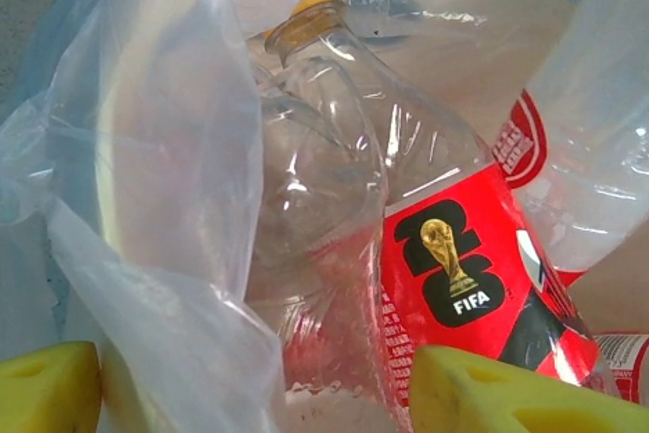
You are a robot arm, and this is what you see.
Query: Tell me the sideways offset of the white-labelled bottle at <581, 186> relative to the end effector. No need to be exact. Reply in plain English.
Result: The lateral shift required before the jaws line up with the white-labelled bottle at <581, 186> is 11 centimeters right.
